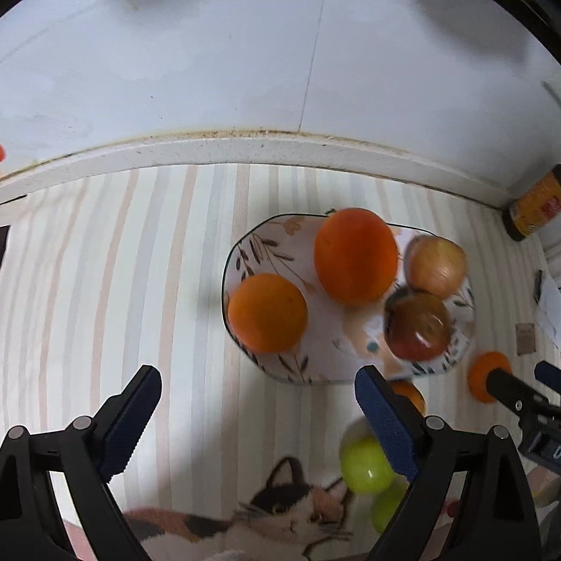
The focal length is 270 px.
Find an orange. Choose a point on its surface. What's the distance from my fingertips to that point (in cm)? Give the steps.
Where the fingertips would meet: at (256, 362), depth ~ 13.1 cm
Orange: at (268, 310), depth ~ 18.7 cm
Ahead = object depth - fingertip depth = 18.7 - 13.1 = 5.6 cm
Right of the fingertips ~ 0.8 cm
Down from the fingertips ~ -2.3 cm
Total distance = sqrt(ahead**2 + right**2 + down**2) = sqrt(5.6**2 + 0.8**2 + (-2.3)**2) = 6.1 cm
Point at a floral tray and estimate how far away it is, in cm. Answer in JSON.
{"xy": [342, 339], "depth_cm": 23.9}
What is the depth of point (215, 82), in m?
0.197
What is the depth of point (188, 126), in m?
0.254
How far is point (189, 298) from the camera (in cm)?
25.5
